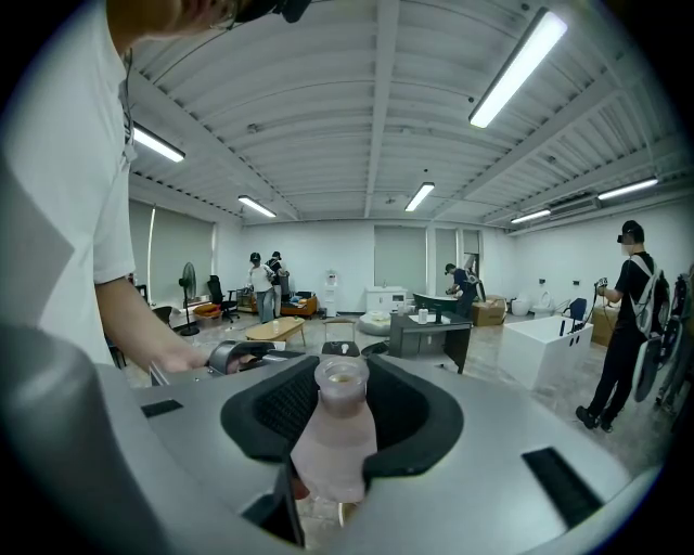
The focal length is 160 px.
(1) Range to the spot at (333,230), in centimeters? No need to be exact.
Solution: 472 centimeters
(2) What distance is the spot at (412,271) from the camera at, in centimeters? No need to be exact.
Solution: 461 centimeters
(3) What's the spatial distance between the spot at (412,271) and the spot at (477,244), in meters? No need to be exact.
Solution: 2.66 meters
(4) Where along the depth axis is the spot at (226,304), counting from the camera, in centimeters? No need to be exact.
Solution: 367 centimeters
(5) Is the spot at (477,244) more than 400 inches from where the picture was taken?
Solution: No
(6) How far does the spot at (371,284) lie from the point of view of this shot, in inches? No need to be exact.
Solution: 182 inches
